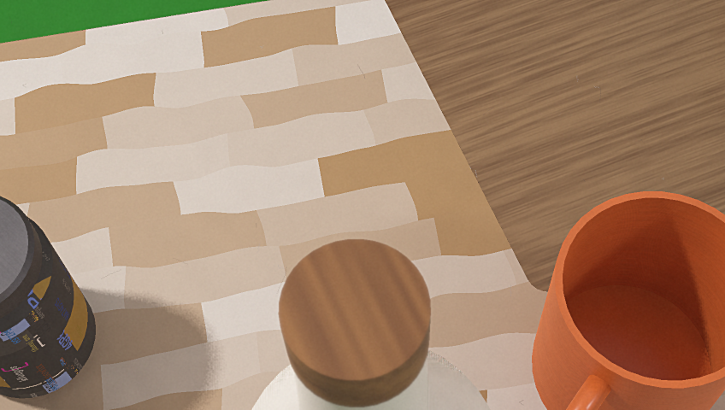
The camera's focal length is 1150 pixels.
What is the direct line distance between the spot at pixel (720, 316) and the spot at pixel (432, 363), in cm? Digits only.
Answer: 23.6
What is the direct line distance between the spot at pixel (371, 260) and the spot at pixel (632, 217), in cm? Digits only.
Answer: 27.6
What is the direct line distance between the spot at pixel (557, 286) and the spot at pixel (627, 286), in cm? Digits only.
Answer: 10.7
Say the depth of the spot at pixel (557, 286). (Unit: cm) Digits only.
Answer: 45.2
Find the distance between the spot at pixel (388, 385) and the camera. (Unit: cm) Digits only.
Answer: 22.7
